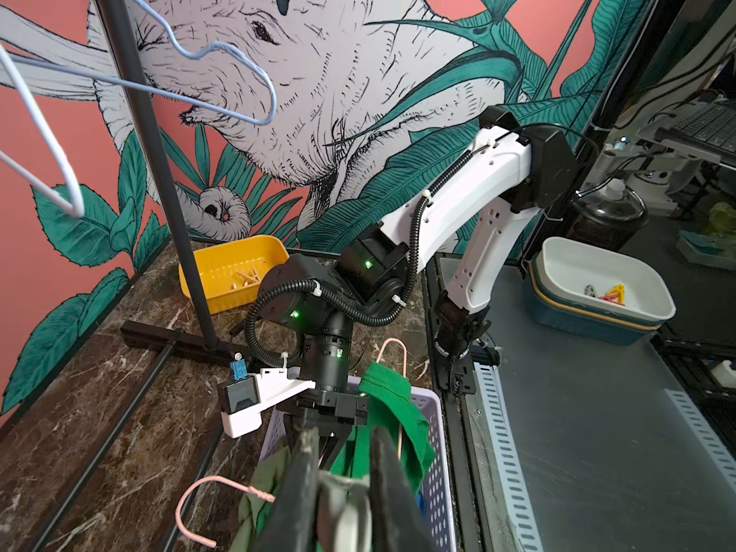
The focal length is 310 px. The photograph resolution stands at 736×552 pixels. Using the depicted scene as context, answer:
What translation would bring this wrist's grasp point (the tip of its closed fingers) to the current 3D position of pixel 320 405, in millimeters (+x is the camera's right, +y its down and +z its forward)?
(-41, 79, 227)

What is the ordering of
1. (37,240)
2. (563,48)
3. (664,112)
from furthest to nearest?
(664,112) → (563,48) → (37,240)

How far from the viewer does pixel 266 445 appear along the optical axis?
42.9cm

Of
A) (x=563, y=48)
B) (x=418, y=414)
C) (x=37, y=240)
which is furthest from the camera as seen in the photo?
(x=563, y=48)

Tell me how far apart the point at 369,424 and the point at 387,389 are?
5.0 centimetres

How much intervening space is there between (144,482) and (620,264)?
102.2cm

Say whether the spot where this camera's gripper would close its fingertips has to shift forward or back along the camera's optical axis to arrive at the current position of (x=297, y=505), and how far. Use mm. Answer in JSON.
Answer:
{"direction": "back", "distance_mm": 33}

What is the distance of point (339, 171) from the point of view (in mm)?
773

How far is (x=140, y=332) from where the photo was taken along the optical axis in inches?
22.52

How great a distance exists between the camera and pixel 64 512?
390 mm

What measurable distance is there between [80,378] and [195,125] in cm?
57.2

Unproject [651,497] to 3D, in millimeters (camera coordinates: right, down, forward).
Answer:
(435, 321, 537)

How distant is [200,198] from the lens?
846 mm

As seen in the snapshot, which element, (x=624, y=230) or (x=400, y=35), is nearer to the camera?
(x=400, y=35)

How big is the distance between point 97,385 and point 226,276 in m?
0.322

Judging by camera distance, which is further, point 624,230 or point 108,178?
point 624,230

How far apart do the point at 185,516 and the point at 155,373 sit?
22.8cm

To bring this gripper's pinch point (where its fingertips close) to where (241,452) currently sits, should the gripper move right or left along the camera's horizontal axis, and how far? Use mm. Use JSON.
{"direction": "left", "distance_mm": 197}

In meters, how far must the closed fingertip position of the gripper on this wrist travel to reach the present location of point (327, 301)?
0.219

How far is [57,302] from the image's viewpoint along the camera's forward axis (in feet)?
1.815

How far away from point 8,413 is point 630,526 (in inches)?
40.01

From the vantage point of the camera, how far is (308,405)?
1.064ft

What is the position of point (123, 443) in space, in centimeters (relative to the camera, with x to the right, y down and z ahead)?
(-39.7, 25.4, 47.1)

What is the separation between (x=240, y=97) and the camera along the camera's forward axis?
26.61 inches

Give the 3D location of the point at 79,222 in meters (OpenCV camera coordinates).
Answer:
(-0.601, -0.104, 0.583)

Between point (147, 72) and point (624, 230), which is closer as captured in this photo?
point (147, 72)

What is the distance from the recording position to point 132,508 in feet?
1.368
